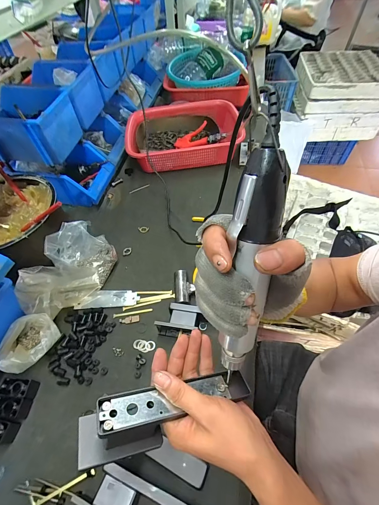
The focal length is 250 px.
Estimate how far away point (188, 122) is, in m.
0.77
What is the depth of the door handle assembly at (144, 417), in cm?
26.9
